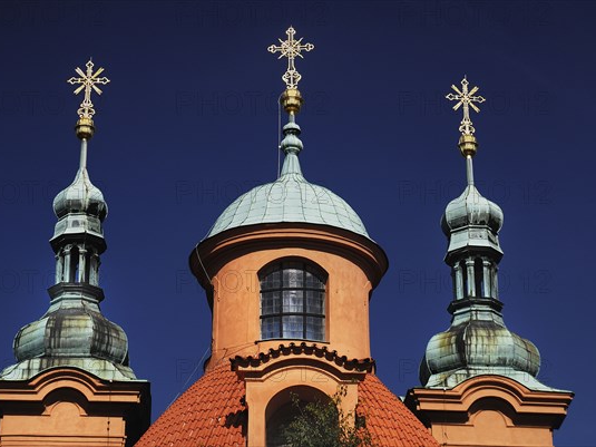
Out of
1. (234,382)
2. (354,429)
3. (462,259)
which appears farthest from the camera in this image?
(462,259)

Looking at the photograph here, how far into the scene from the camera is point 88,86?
4284cm

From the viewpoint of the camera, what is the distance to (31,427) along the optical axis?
121ft

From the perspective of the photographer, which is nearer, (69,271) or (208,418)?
(208,418)

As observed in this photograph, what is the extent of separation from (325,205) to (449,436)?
5308 mm

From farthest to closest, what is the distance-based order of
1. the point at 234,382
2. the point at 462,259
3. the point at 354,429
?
the point at 462,259 → the point at 234,382 → the point at 354,429

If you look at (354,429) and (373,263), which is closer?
(354,429)

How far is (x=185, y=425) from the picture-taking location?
111ft

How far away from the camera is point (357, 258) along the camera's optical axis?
3757 centimetres

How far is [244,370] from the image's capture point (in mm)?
31916

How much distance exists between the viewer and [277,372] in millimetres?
32030

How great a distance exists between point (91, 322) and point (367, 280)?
570 cm

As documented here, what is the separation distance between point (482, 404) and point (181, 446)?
293 inches

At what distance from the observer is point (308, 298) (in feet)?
120

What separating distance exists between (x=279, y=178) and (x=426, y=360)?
16.3 ft

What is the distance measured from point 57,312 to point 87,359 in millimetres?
1510

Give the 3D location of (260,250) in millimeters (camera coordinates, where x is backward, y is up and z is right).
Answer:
(-37027, -534, -757)

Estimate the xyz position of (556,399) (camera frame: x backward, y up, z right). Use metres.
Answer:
(-37.79, -3.59, 5.27)

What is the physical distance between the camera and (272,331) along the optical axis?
1428 inches

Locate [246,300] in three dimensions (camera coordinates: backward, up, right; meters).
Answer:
(-36.43, -1.51, -1.01)

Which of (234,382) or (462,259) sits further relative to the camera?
(462,259)

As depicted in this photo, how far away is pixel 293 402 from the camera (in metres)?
32.3

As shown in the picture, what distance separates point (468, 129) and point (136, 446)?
12604 millimetres
